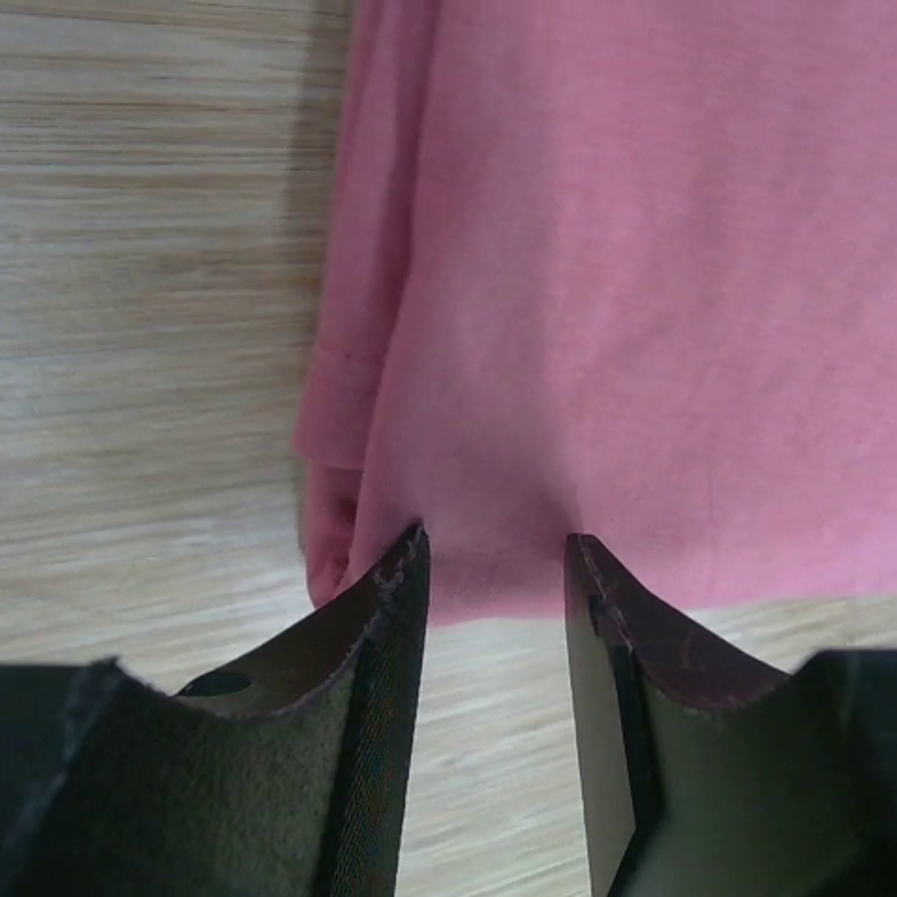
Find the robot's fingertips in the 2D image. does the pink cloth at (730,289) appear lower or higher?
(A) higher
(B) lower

A

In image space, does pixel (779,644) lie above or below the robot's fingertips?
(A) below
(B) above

A

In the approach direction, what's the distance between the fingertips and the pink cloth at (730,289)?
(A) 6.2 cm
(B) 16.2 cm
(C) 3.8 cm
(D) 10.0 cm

C

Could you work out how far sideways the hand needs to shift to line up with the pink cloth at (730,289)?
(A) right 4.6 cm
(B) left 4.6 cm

A

